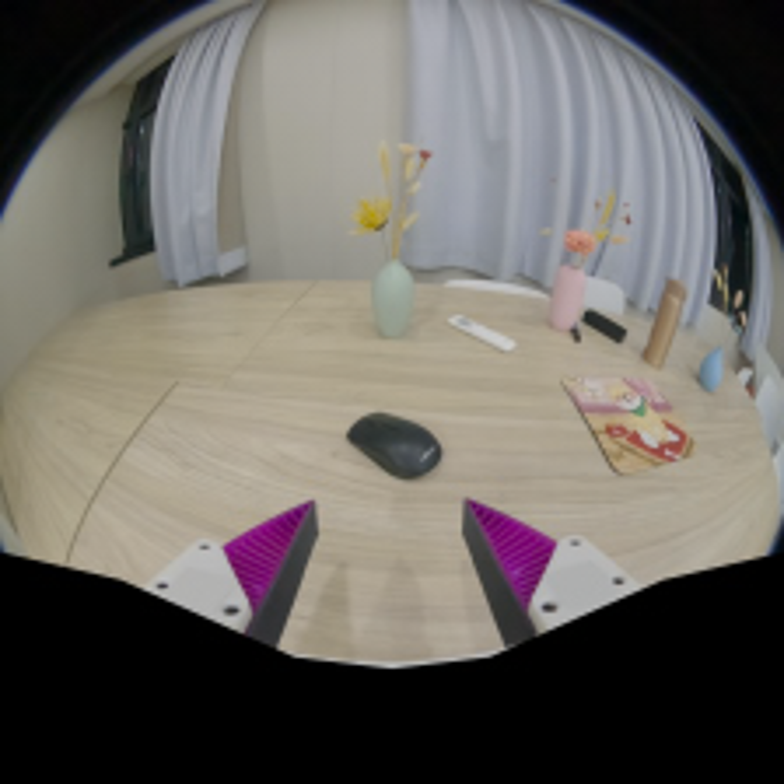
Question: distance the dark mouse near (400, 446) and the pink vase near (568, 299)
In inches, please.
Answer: 19.6

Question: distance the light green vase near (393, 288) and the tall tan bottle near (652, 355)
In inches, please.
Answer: 23.6

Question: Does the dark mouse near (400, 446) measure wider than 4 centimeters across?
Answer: Yes

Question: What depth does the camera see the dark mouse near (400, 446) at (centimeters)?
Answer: 30.5

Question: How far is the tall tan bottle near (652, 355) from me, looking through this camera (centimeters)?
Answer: 50.0

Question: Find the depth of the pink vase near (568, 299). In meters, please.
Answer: 0.545

